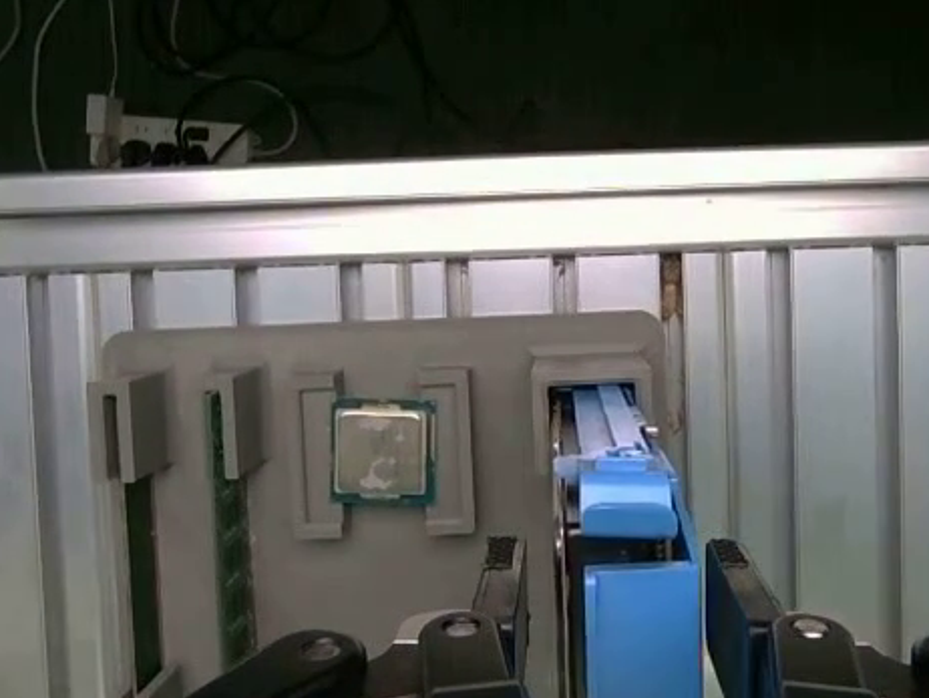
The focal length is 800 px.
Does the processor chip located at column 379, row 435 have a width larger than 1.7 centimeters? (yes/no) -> yes
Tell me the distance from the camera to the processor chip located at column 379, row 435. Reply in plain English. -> That's 27.8 centimeters.
